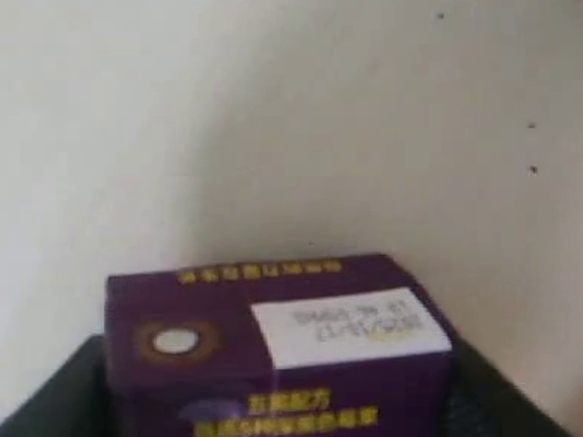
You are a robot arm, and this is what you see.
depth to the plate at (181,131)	Not visible
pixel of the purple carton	(276,421)
